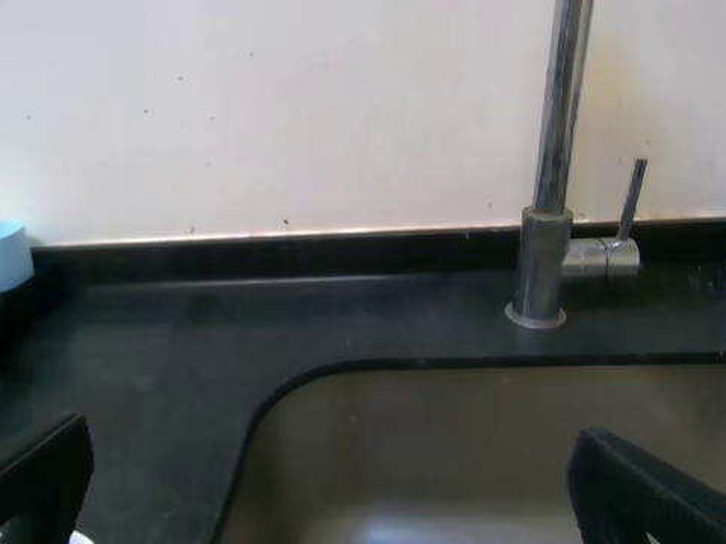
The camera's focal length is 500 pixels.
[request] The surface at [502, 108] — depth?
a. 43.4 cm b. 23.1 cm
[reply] a
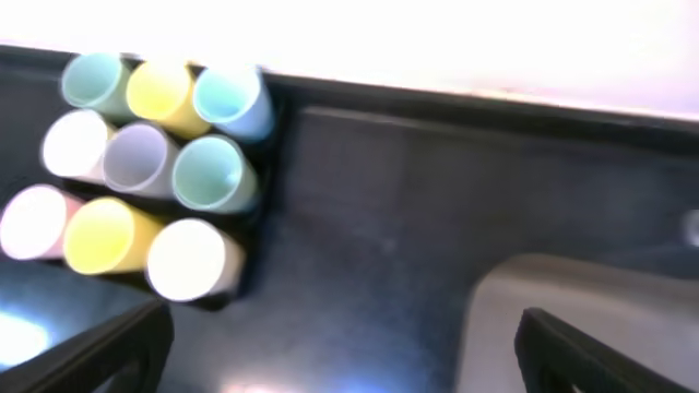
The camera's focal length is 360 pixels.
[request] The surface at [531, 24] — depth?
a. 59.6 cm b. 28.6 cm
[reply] b
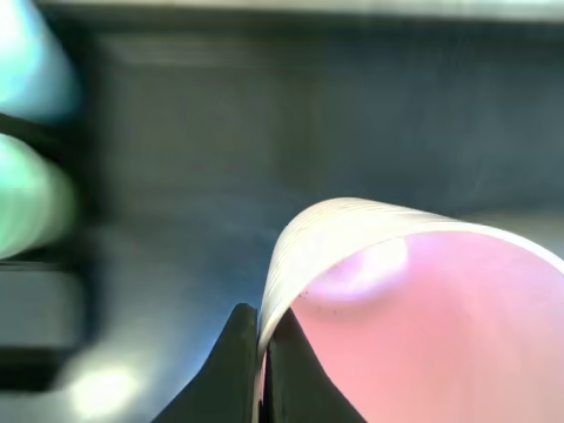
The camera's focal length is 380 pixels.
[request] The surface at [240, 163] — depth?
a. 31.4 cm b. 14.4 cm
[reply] a
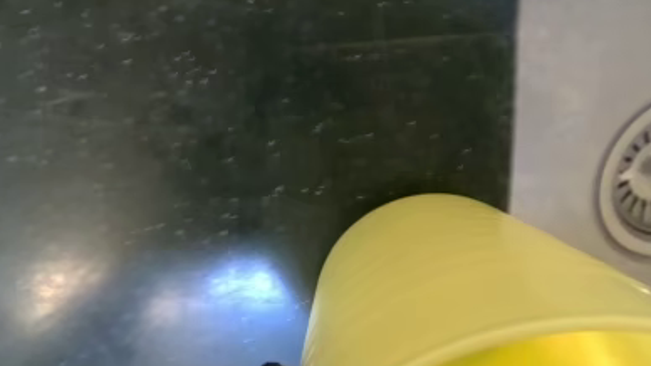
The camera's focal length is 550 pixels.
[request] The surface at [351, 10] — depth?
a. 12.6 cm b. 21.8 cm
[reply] a
